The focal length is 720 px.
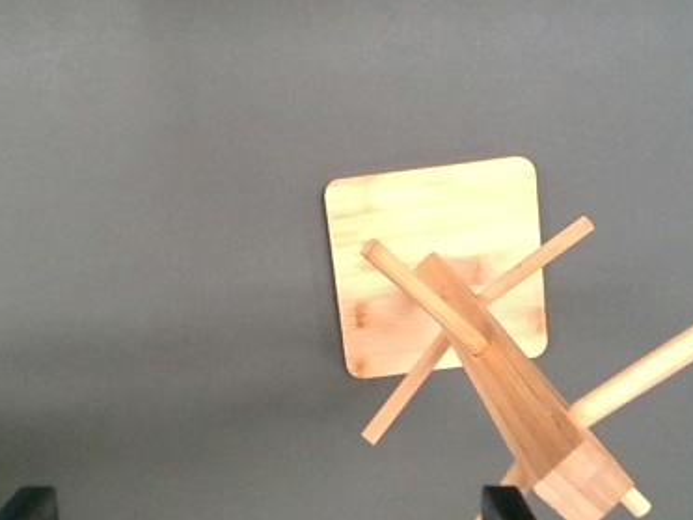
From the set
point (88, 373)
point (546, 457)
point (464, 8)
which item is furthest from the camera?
point (88, 373)

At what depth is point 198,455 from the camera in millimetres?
599

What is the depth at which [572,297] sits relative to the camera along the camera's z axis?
58.7 centimetres

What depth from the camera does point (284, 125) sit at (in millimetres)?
551

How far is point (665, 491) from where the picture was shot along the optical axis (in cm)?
62.3

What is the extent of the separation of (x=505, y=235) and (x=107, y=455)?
37.4 centimetres

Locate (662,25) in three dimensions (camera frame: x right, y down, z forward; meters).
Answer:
(0.236, -0.176, 0.550)

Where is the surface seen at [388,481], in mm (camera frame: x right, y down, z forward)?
(34, 187, 611)

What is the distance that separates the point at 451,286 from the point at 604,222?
17.5cm

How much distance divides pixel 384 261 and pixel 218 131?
277mm

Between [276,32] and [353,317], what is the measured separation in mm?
226

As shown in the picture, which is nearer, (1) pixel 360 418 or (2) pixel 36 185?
(2) pixel 36 185

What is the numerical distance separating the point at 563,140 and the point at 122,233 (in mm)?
351

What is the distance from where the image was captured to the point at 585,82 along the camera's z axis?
0.556 m

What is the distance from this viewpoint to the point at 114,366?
22.88 inches

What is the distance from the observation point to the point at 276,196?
0.561m

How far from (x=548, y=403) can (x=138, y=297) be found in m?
0.385

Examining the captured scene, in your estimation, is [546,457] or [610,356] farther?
[610,356]

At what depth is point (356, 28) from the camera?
540 millimetres

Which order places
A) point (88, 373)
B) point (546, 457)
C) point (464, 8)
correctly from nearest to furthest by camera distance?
point (546, 457), point (464, 8), point (88, 373)

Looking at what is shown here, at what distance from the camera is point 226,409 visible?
1.943ft

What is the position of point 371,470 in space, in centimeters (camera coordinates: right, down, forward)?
(2.0, 17.7, 60.9)

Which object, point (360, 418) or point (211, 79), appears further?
point (360, 418)
